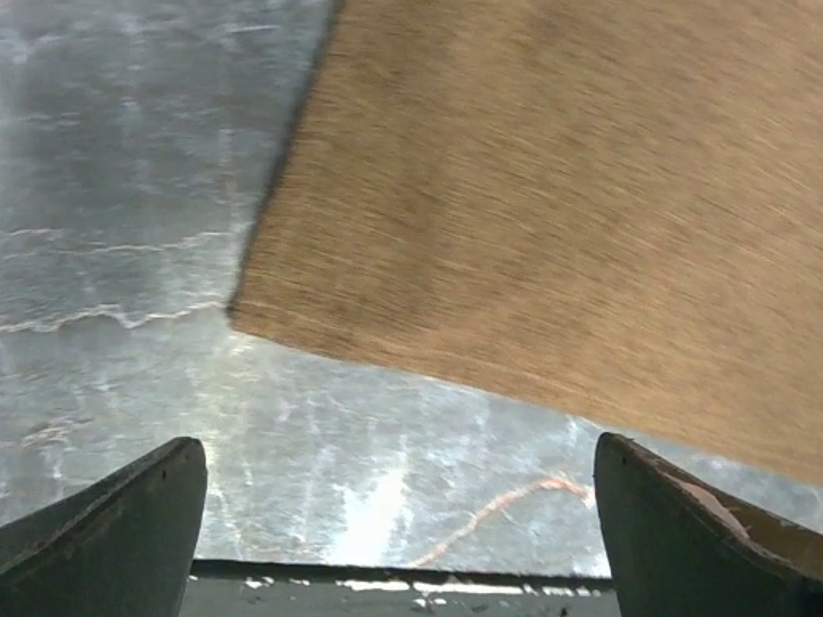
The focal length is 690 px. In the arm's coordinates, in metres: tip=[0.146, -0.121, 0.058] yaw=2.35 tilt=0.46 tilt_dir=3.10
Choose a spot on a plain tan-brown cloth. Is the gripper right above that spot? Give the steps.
Plain tan-brown cloth: at (664, 206)
Where the gripper would land: (335, 346)
Offset right in the picture: about 0.101 m
Offset up in the picture: about 0.027 m
Picture right, in the arm's axes = (cos(yaw), sin(yaw)) = (cos(2.35), sin(2.35)) = (-0.703, 0.711)
Picture up, in the arm's axes = (-sin(yaw), cos(yaw)) = (-0.711, -0.703)
Move = offset right * picture right + offset up * picture up = 0.101 * (-0.703, 0.711) + 0.027 * (-0.711, -0.703) = (-0.090, 0.053) m
Goal = tip + move = (0.146, -0.121) + (-0.090, 0.053) = (0.056, -0.068) m
Length of the move = sqrt((-0.090)^2 + 0.053^2) = 0.104 m
Lined up (within 0.02 m)? 0.104 >= 0.02, so no
